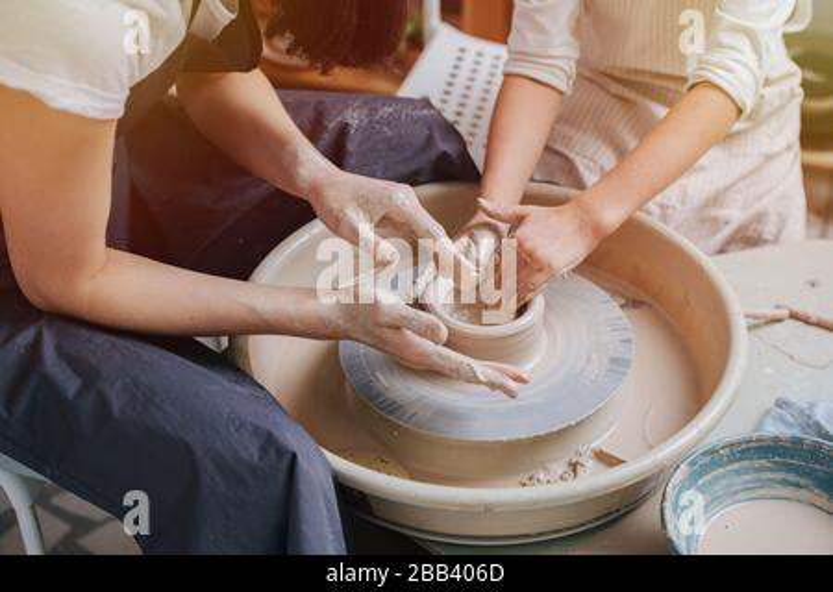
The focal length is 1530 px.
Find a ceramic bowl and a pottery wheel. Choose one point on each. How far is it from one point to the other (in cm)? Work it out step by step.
Ceramic bowl: pixel (493, 337), depth ~ 150.3 cm
Pottery wheel: pixel (539, 402), depth ~ 148.0 cm
Difference across the image ~ 7.6 cm
Depth difference = 150.3 - 148.0 = 2.3 cm
Total distance = sqrt(difference across the image**2 + depth difference**2) = sqrt(7.6**2 + 2.3**2) = 7.9 cm
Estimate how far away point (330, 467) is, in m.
1.348
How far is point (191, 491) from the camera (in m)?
1.332
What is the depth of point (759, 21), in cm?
160.6
